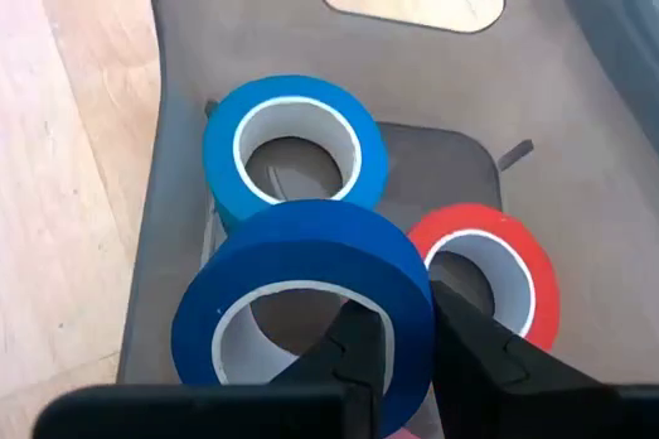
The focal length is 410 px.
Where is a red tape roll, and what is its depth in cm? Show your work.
Pixel: (468, 228)
Edge pixels: (432, 212), (558, 309)
Size in the image = √((558 - 432)² + (309 - 212)²) = 159 px
Real size ≈ 5.6 cm
Distance from the camera = focal length × real size / size in the image = 410 × 5.6 / 159 = 14.4 cm
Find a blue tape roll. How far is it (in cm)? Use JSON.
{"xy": [319, 245], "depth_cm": 8.4}
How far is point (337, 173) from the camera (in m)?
0.170
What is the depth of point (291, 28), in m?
0.189
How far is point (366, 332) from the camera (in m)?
0.075
